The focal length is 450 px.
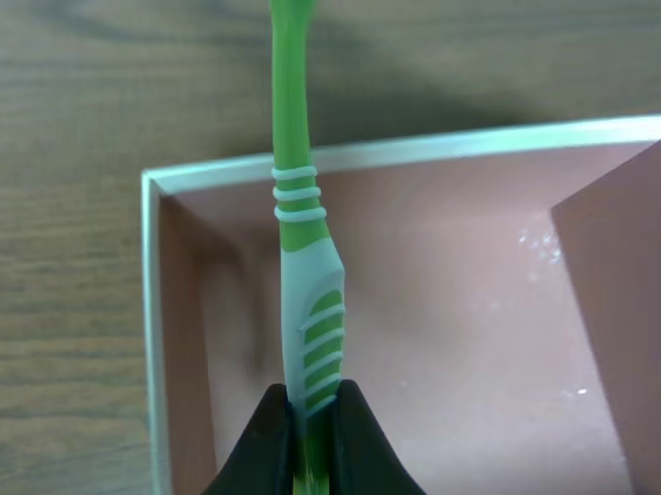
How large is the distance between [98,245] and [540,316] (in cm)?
22.1

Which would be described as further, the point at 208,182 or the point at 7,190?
the point at 7,190

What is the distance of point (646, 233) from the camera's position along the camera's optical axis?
0.181m

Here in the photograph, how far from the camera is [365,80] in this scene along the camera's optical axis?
25.6cm

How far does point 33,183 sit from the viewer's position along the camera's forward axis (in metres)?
0.219

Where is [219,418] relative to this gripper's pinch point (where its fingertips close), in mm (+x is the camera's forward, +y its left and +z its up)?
(102, 42, -43)

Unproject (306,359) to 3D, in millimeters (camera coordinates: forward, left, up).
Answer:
(80, 4, -20)

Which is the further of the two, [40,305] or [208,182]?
[40,305]

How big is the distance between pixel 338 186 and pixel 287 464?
0.109 meters

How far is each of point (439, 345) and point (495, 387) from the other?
0.103 ft

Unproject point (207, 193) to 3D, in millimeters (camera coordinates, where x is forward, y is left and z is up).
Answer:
(145, 41, 18)

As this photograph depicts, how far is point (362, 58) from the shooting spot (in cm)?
26.0

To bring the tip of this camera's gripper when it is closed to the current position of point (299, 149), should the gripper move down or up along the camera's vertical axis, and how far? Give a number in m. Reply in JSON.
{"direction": "up", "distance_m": 0.051}

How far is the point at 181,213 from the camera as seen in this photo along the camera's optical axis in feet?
0.522

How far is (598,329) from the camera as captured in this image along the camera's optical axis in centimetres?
21.6

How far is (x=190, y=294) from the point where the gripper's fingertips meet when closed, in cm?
10.4

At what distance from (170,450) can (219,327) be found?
92 mm

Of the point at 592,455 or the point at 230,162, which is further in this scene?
the point at 592,455

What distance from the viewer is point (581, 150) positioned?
166 millimetres

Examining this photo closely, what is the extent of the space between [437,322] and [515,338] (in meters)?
0.039

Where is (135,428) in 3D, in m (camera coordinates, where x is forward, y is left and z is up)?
(0.194, 0.088, -0.081)

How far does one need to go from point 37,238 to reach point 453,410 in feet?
0.714

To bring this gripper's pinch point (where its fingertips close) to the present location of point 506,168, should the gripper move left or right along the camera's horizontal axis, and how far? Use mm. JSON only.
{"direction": "right", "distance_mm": 73}

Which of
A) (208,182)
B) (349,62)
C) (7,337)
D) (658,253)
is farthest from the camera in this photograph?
(349,62)

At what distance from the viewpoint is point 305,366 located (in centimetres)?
8.0

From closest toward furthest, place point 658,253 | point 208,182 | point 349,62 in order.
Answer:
point 208,182
point 658,253
point 349,62

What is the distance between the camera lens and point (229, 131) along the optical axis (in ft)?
0.782
